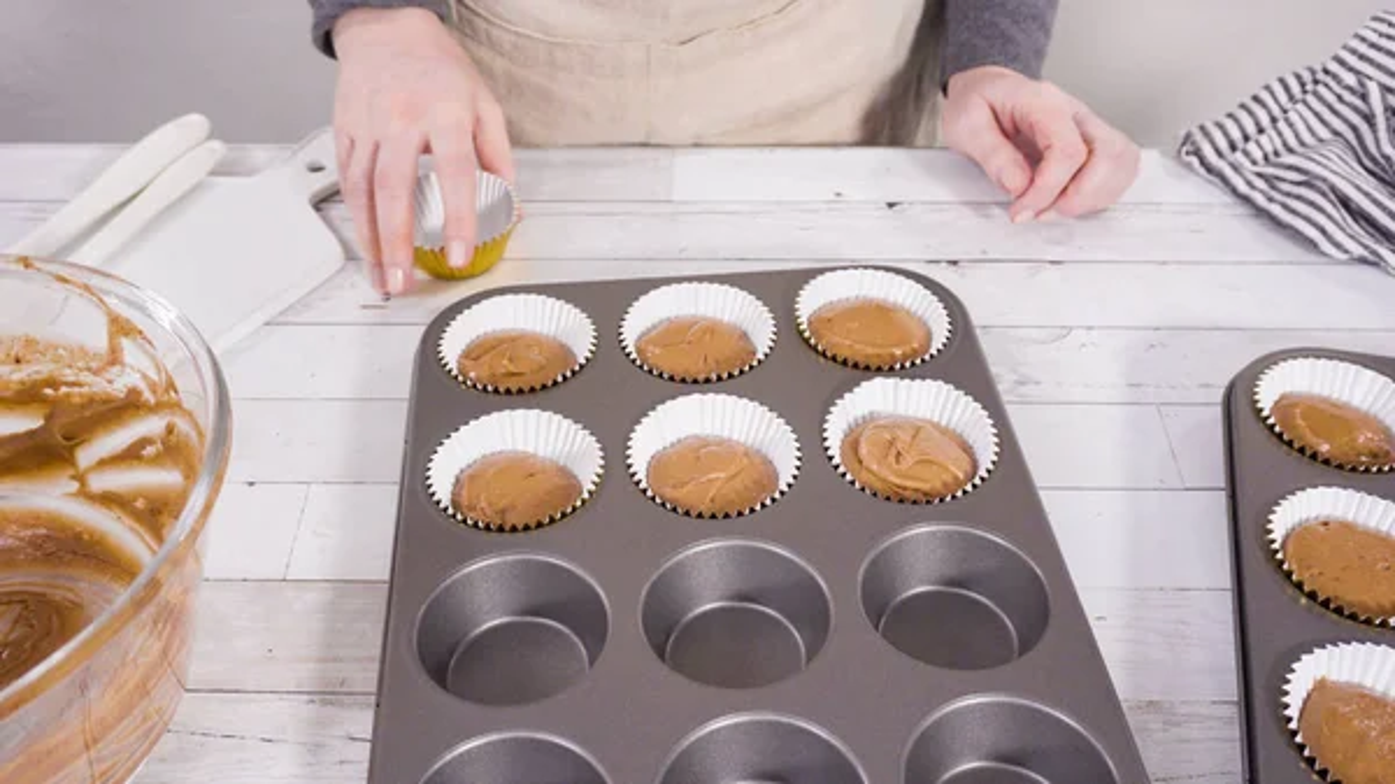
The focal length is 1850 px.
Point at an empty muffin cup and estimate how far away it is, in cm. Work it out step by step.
Location: (512, 629)
Edges: (417, 650), (607, 610)
Size in the image = √((607 − 417)² + (650 − 610)²) = 194 px
Actual size ≈ 7.1 cm
Distance = focal length × actual size / size in the image = 1850 × 7.1 / 194 = 67.7 cm
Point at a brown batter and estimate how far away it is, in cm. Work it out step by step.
Location: (712, 475)
Edges: (649, 471), (777, 480)
Size in the image = √((777 − 649)² + (480 − 471)²) = 128 px
Actual size ≈ 4.9 cm
Distance = focal length × actual size / size in the image = 1850 × 4.9 / 128 = 70.8 cm
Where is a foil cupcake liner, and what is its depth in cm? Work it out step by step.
Location: (514, 438)
Edges: (426, 466), (598, 445)
Size in the image = √((598 − 426)² + (466 − 445)²) = 173 px
Actual size ≈ 6.7 cm
Distance = focal length × actual size / size in the image = 1850 × 6.7 / 173 = 71.6 cm
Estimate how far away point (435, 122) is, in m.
0.799
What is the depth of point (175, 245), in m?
0.810
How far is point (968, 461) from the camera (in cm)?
71.2
